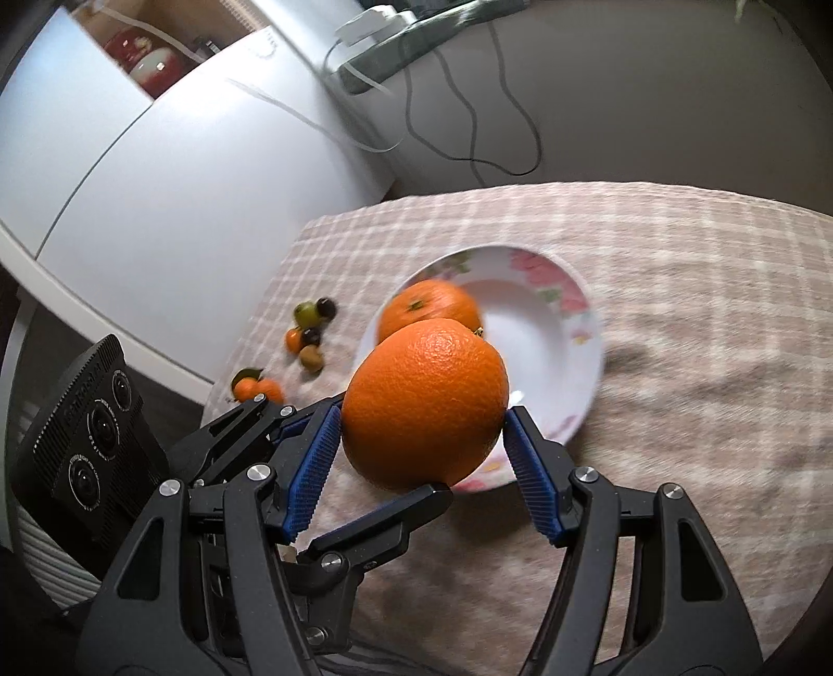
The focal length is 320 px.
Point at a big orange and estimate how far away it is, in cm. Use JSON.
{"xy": [425, 403], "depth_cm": 9.8}
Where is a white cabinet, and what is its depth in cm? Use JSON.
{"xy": [182, 155], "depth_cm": 35.4}
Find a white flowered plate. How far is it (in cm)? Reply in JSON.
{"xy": [563, 333], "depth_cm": 18.6}
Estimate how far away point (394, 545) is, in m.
0.086
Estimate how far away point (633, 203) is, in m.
0.219
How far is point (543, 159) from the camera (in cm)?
52.9
